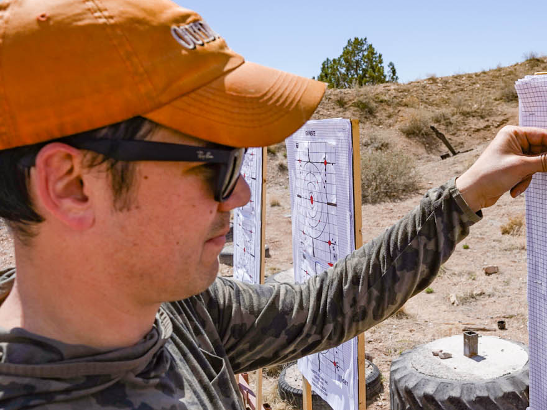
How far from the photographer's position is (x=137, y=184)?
0.98 meters

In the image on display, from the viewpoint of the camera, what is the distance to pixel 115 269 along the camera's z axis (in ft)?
3.24

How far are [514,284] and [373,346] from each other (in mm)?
1999

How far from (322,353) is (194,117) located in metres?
1.99

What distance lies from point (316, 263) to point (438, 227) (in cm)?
140

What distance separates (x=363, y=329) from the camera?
1.67 meters

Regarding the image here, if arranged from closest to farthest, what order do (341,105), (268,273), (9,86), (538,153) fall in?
(9,86)
(538,153)
(268,273)
(341,105)

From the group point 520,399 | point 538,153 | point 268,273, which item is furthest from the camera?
point 268,273

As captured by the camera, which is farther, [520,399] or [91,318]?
[520,399]

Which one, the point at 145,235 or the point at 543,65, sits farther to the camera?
the point at 543,65

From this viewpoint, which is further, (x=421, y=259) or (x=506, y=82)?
(x=506, y=82)

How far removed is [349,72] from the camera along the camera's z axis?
29.8 metres

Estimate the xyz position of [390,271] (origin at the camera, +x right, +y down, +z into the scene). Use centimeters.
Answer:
(29, 16, 155)

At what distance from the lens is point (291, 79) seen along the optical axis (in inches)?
45.7

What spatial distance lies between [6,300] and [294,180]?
2.15 meters

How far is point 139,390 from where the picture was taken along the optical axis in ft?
3.09

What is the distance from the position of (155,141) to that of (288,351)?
0.80 meters

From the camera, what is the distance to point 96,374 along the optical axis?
0.91m

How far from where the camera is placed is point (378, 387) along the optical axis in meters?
4.81

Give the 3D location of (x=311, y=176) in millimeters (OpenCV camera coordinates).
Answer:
(180, -126, 2872)

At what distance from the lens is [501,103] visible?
70.5 ft

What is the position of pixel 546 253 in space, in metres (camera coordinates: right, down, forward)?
(0.65, 0.11, 1.45)

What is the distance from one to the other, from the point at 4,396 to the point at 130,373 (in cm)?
17
